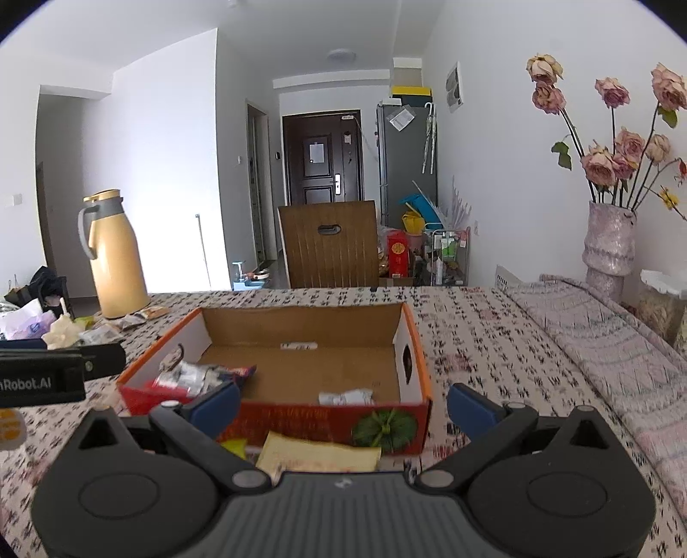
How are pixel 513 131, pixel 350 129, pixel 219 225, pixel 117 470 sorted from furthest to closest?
pixel 350 129 → pixel 219 225 → pixel 513 131 → pixel 117 470

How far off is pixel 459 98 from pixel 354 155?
281.5 cm

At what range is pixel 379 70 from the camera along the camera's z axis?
3502 millimetres

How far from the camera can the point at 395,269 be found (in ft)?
6.275

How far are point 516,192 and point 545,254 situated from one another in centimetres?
36.8

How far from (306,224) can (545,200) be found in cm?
93.1

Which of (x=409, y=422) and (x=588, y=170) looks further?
(x=588, y=170)

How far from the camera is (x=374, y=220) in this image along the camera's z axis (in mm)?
1256

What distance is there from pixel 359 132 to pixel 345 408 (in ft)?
15.634

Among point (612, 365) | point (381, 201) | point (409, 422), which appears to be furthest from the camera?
point (381, 201)

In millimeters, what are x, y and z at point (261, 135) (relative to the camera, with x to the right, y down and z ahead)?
(-1078, -2260, 3609)

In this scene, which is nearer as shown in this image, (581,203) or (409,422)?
(409,422)

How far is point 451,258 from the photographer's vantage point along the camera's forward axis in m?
1.944

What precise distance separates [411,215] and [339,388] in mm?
2509

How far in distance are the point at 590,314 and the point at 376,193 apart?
4.357 metres

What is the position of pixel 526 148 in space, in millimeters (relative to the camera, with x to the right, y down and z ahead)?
(748, -668, 1040)

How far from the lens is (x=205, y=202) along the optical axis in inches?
101.48

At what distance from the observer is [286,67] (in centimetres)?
326.9

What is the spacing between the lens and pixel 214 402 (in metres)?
0.107

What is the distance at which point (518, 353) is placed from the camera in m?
0.431

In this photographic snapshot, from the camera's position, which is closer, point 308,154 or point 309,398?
point 309,398

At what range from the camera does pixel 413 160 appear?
275.7 cm

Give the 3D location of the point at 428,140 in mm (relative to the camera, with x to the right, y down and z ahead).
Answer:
(791, -1615, 2659)
